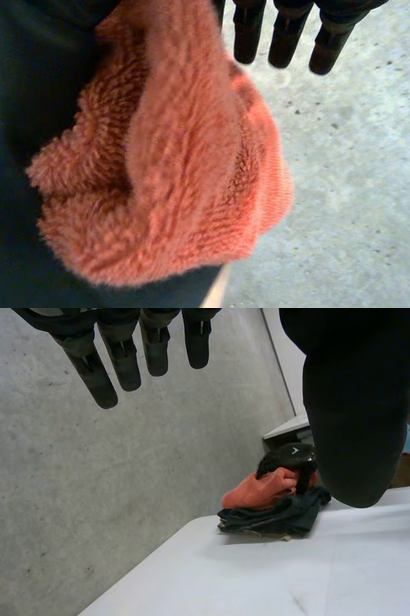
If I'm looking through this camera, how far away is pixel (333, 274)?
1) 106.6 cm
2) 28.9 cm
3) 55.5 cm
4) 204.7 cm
3)
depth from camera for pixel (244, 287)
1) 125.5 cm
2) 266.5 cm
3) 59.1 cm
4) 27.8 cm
3)
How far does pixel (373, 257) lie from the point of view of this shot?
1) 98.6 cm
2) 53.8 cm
2)
